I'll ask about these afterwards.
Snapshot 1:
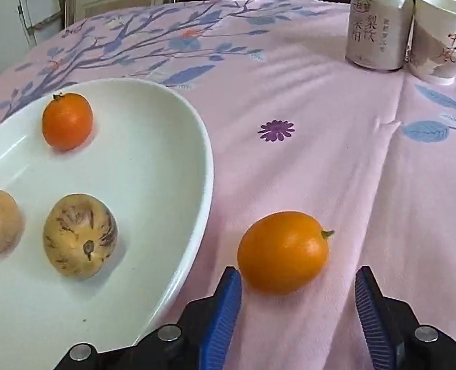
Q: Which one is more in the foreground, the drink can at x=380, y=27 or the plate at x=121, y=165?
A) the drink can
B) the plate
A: B)
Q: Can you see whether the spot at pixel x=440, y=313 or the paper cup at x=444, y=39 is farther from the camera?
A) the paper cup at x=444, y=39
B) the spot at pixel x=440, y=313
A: A)
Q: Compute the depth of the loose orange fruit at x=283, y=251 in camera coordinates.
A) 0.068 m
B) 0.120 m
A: B)
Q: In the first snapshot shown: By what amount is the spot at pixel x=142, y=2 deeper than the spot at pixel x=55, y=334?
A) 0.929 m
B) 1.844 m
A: A)
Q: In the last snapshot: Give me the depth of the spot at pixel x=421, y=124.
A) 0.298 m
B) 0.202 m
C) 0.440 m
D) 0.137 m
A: B)
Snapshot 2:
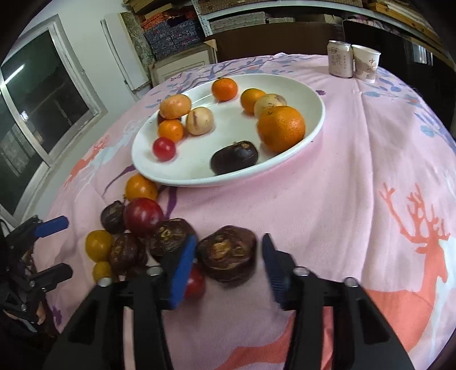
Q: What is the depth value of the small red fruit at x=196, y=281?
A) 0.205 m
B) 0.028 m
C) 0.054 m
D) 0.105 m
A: D)
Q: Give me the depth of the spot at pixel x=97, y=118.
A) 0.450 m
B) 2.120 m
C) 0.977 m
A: C)
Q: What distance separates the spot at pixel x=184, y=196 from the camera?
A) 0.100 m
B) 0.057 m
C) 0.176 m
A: C)
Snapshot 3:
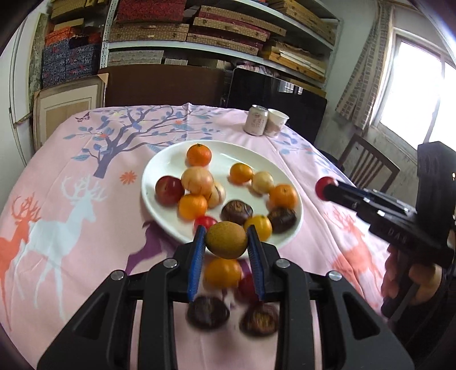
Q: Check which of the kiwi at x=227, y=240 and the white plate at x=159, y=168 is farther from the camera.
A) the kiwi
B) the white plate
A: B)
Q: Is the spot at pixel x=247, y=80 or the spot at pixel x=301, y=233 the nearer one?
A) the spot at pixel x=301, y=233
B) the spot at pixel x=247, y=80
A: A)
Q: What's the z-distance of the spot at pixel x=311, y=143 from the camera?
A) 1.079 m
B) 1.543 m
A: B)
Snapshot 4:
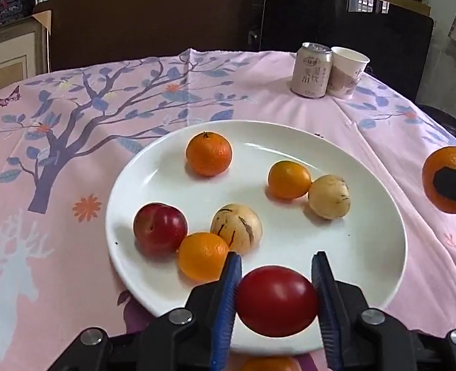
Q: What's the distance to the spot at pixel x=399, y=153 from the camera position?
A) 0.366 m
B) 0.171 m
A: A)
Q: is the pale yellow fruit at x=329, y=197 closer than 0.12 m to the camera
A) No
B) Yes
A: A)
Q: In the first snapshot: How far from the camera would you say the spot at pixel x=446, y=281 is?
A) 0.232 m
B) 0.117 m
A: B)
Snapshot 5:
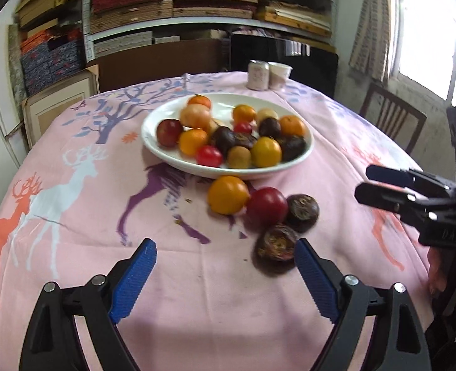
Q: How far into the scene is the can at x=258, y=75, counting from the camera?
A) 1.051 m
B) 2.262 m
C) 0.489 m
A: C)
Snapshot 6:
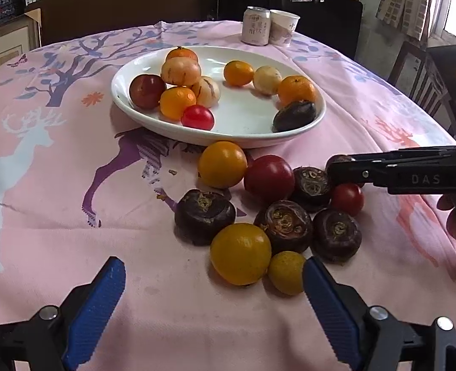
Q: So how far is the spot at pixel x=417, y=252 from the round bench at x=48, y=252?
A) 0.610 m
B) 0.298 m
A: B)
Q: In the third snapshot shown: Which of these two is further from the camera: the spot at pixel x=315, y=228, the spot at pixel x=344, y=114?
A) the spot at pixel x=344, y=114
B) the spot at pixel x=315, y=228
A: A)
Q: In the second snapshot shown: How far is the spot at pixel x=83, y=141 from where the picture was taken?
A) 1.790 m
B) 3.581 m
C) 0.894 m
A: C)
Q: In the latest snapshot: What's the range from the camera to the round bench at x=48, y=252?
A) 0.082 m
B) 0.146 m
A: B)
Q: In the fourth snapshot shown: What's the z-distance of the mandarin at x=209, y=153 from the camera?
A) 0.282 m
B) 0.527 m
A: A)
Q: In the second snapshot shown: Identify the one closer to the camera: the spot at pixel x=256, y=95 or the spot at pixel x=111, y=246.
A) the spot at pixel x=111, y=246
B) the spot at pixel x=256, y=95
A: A)
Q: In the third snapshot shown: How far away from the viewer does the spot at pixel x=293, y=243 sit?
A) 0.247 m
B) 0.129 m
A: A)
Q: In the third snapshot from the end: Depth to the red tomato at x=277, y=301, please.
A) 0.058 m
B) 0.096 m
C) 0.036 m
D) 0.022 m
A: B)
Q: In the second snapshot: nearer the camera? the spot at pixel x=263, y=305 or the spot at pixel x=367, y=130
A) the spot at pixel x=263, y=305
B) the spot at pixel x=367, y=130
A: A)
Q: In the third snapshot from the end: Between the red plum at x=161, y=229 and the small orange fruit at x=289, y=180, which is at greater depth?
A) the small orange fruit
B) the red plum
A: A)
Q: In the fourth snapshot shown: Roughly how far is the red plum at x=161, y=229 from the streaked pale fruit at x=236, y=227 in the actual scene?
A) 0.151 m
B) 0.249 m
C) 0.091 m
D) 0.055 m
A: D)
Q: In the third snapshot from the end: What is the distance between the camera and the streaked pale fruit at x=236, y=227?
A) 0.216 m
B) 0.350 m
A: A)
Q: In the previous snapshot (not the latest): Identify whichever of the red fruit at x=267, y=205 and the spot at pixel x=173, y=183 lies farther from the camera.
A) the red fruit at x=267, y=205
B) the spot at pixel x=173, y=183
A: B)
